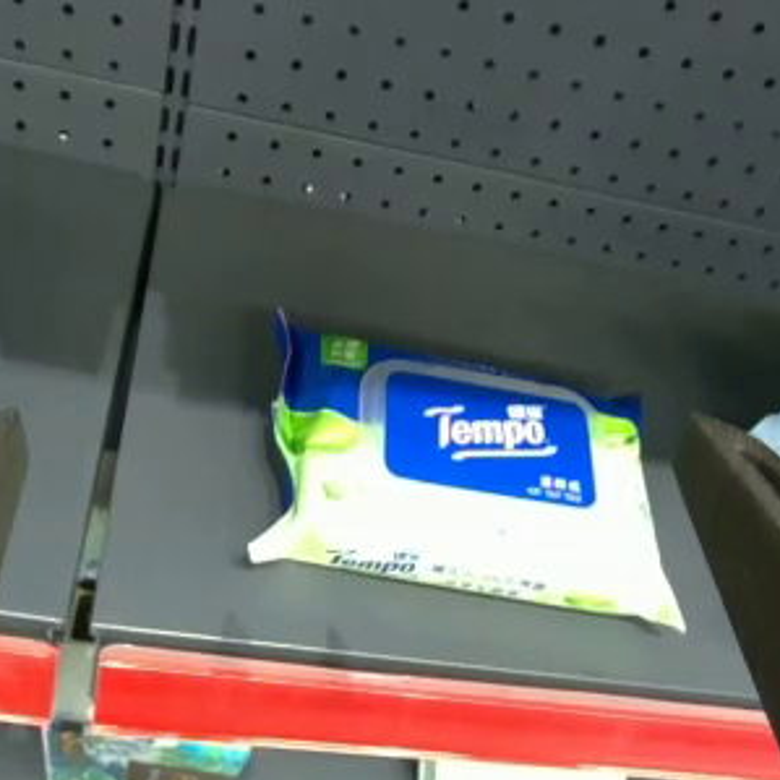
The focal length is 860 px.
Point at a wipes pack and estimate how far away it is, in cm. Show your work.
Position in the image: (468, 473)
Edges: (274, 439), (646, 497)
Size in the image = √((646 - 274)² + (497 - 439)²) = 376 px
Physical size ≈ 17.3 cm
Distance from the camera = focal length × physical size / size in the image = 860 × 17.3 / 376 = 39.6 cm
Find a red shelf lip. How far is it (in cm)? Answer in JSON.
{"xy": [199, 695], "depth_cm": 35.0}
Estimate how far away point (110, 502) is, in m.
0.383
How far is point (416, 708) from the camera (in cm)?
37.0
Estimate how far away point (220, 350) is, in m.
0.451
